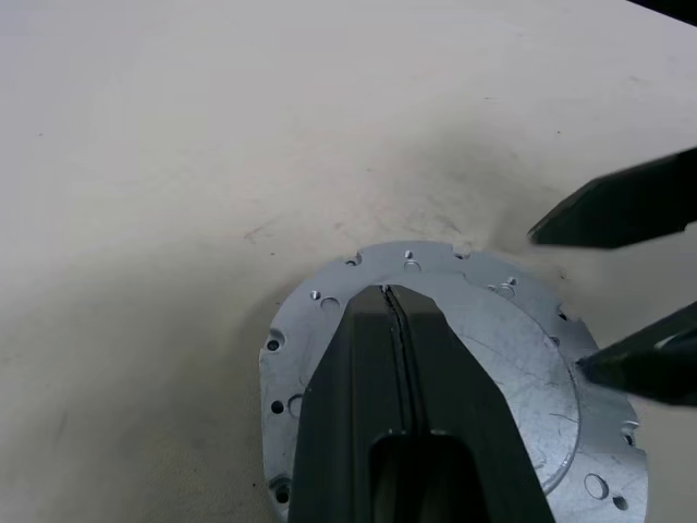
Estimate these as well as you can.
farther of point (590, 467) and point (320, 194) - Point (320, 194)
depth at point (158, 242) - 0.161 m
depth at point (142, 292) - 0.146 m
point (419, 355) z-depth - 0.065 m
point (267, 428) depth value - 0.092 m
